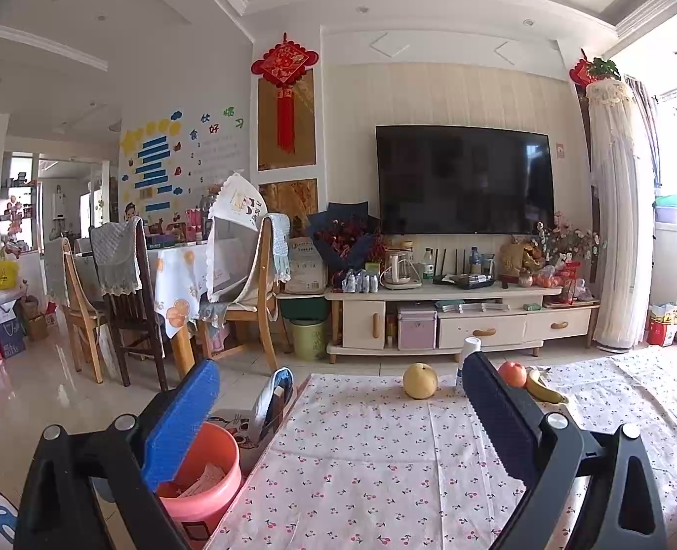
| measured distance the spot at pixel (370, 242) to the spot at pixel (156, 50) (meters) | 2.7 |
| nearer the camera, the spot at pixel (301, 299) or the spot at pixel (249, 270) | spot at pixel (249, 270) |
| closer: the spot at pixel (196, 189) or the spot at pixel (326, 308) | spot at pixel (326, 308) |
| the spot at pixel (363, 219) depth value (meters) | 1.8 |
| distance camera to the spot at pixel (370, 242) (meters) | 1.8 |
